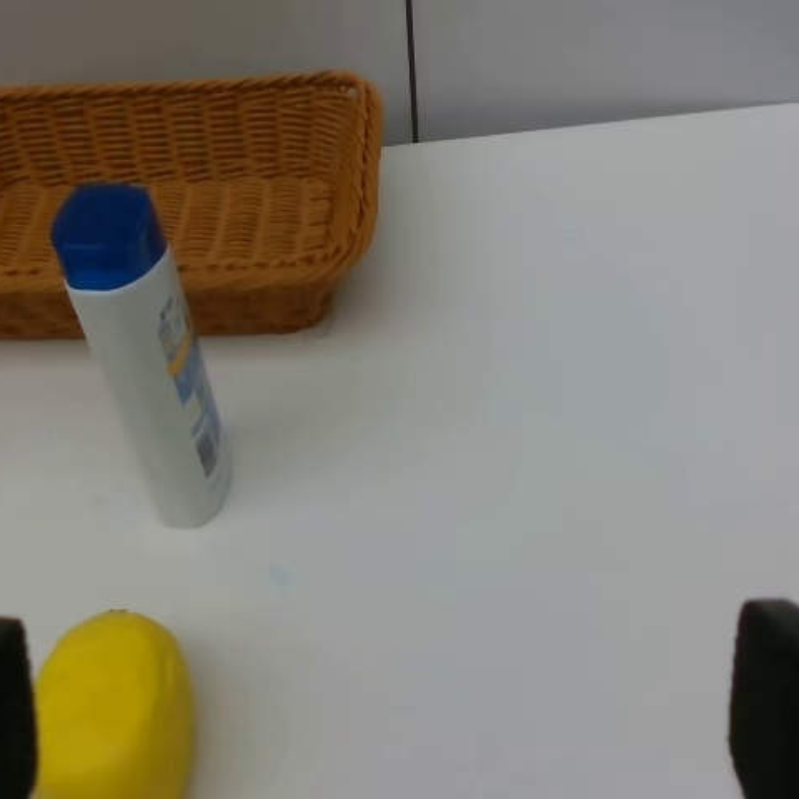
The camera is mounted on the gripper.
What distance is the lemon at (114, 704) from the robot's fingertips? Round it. 26 cm
